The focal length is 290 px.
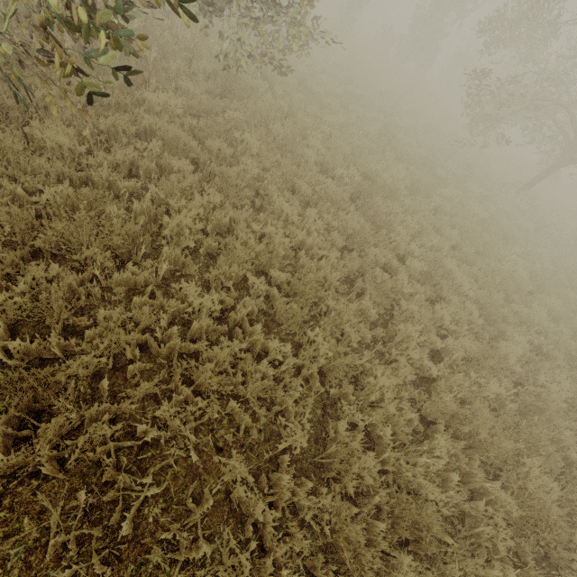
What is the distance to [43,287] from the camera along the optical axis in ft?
9.91

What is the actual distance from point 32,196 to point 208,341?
123 inches

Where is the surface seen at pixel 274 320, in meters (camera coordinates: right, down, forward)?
(-0.22, 0.49, 4.46)

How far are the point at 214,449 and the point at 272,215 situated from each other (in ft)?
12.9

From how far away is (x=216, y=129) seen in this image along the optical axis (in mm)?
6207

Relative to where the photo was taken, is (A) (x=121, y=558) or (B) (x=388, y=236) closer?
(A) (x=121, y=558)

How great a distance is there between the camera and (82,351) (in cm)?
314

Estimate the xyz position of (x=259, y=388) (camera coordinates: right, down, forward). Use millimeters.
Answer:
(-333, 1133, 3281)

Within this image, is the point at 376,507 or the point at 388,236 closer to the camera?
the point at 376,507

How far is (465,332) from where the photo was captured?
19.1 feet

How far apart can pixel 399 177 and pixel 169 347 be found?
351 inches

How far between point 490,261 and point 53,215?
10299 millimetres

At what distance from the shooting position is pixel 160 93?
5961 millimetres

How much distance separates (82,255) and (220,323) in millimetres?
1848

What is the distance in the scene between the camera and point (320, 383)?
4.14m

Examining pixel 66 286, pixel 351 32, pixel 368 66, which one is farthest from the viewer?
pixel 351 32

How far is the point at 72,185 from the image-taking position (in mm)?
4273

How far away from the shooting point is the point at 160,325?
3.46 meters

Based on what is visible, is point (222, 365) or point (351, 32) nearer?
point (222, 365)

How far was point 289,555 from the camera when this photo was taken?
2.86 metres

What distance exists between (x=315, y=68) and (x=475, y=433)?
15699 mm

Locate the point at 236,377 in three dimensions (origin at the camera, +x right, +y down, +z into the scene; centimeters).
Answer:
(-61, 104, 338)

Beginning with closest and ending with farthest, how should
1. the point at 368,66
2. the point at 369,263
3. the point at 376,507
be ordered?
the point at 376,507 < the point at 369,263 < the point at 368,66
